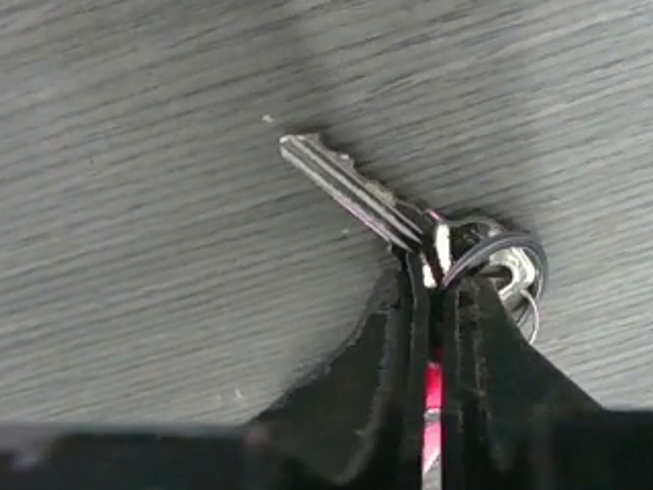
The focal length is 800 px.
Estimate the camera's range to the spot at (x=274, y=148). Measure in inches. 5.5
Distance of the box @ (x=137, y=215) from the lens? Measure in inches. Not found.
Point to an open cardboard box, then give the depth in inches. Not in the image.
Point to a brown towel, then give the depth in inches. No brown towel in view.
